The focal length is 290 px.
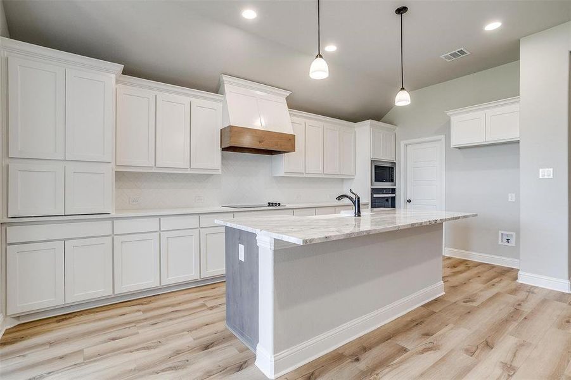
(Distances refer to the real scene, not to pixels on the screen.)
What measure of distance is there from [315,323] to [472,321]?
1547mm

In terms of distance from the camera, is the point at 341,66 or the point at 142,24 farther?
the point at 341,66

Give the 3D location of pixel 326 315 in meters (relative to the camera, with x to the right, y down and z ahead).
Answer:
(0.30, 0.92, 2.12)

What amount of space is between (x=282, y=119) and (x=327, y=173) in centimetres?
138

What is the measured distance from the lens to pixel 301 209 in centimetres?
445

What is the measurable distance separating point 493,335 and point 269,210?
8.93 ft

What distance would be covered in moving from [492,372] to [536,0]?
3489mm

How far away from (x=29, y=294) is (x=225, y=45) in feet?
10.6

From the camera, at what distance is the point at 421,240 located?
9.65 ft

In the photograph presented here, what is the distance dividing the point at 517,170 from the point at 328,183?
2.92 m

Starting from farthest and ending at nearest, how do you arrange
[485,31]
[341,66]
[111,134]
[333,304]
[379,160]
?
1. [379,160]
2. [341,66]
3. [485,31]
4. [111,134]
5. [333,304]

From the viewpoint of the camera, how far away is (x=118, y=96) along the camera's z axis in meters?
3.22

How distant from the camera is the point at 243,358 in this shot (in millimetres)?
2014

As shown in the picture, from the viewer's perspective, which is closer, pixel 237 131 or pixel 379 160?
pixel 237 131

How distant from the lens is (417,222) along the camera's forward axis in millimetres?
2191

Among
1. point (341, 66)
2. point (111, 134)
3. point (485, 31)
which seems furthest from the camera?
point (341, 66)

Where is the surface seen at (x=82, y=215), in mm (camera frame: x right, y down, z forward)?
(-1961, 242, 2803)

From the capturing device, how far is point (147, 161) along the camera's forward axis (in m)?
3.41

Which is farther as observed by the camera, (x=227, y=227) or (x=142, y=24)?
(x=142, y=24)

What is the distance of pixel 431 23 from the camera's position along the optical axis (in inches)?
130

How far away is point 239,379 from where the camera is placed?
1802 millimetres

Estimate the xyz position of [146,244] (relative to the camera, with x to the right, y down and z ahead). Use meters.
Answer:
(-1.50, 0.59, 3.14)

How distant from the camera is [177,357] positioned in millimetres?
2033
